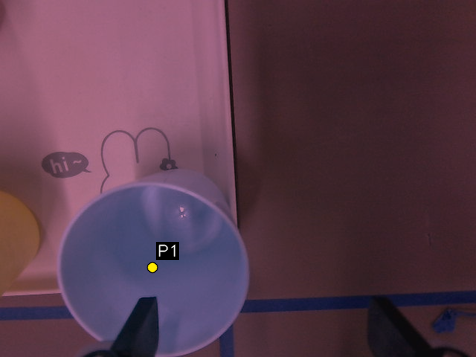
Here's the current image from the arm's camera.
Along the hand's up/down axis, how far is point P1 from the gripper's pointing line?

up by 0.004 metres

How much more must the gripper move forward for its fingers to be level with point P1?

about 0.036 metres

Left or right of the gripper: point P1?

left

